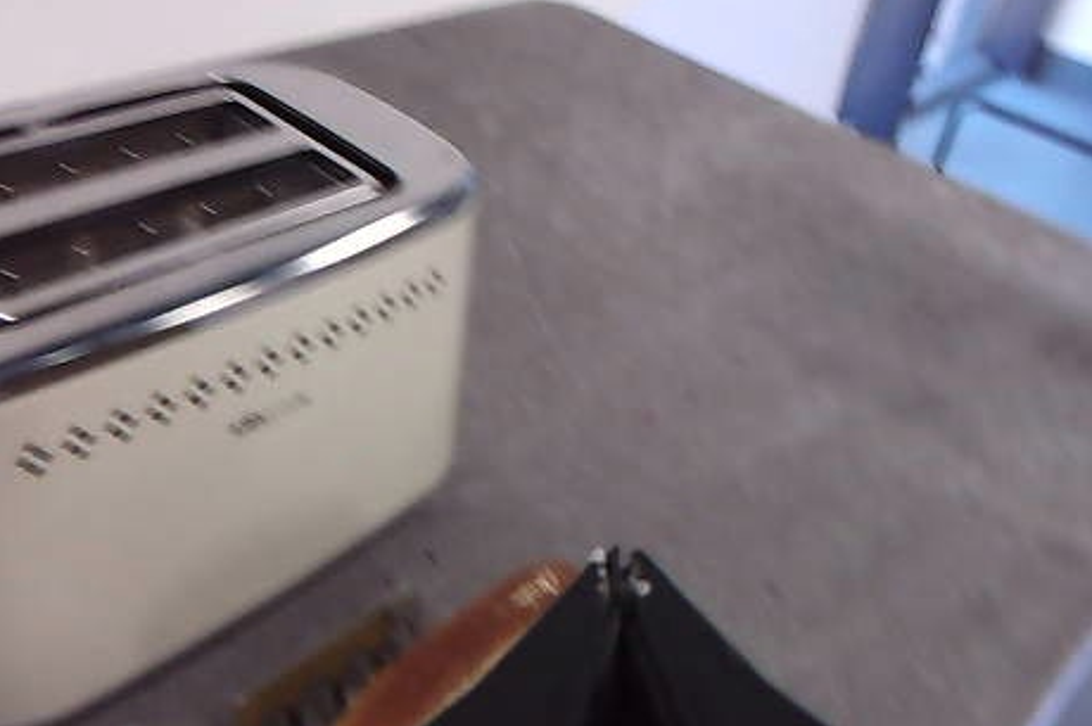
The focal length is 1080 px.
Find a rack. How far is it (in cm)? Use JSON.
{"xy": [321, 686], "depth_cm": 43.2}
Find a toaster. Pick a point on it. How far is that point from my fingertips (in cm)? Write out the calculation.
Where the fingertips would meet: pixel (620, 589), depth ≈ 13.3 cm
Toaster: pixel (155, 397), depth ≈ 34.3 cm
Ahead = object depth - fingertip depth = 34.3 - 13.3 = 21.0 cm
Right of the fingertips ≈ -14.7 cm
Down from the fingertips ≈ -1.9 cm
Total distance = √(ahead² + right² + down²) = √(21.0² + (-14.7)² + (-1.9)²) = 25.7 cm
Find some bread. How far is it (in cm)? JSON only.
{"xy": [440, 667], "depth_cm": 28.9}
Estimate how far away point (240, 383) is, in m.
0.368
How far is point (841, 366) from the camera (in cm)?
67.9
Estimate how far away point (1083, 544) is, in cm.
58.0
